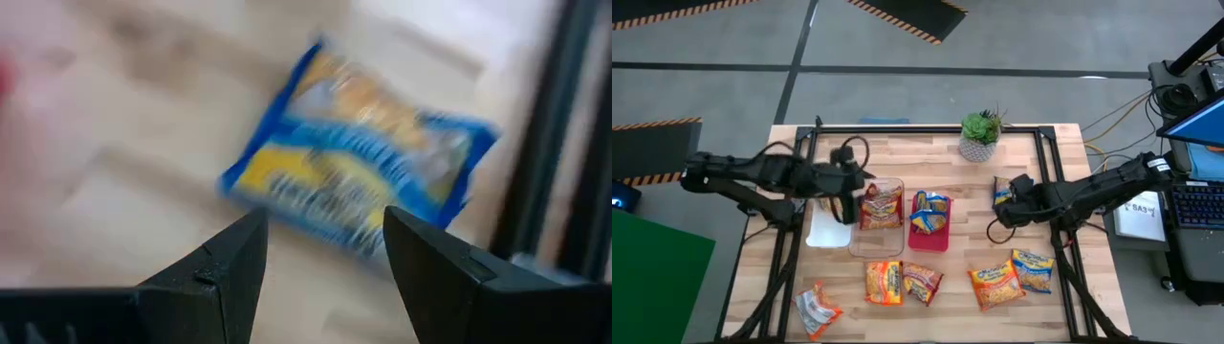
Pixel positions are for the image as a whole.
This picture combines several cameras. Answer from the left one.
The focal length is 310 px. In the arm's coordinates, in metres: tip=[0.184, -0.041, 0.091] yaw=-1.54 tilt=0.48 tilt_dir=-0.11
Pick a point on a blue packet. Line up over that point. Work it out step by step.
Blue packet: pixel (359, 182)
Where the gripper would land: (310, 218)
Error right in the image ≈ 0.030 m
Error up in the image ≈ 0.022 m
Image right, in the arm's axes = (cos(yaw), sin(yaw)) = (cos(-1.54), sin(-1.54)) = (0.031, -1.000)
Image up, in the arm's axes = (-sin(yaw), cos(yaw)) = (1.000, 0.031)
Move = error right * image right + error up * image up = 0.030 * (0.031, -1.000) + 0.022 * (1.000, 0.031) = (0.023, -0.029) m
Target = tip + move = (0.184, -0.041) + (0.023, -0.029) = (0.207, -0.070) m
Distance to move = sqrt(0.023^2 + (-0.029)^2) = 0.037 m
Lined up before moving (within 0.02 m)? 0.037 >= 0.02, so no
